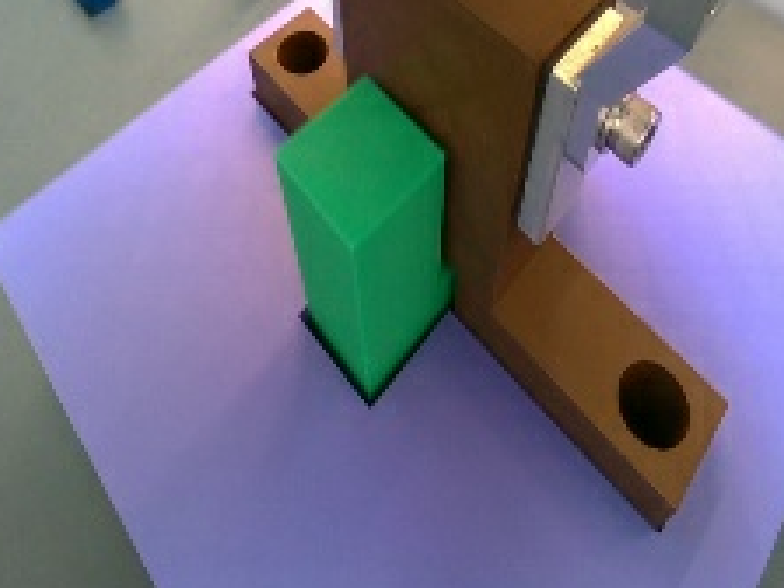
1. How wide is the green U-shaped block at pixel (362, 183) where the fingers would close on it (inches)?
~1.5 in
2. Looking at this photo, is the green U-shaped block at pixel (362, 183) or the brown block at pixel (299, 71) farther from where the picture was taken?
the brown block
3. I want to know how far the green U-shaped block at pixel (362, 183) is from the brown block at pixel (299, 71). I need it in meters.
~0.115 m
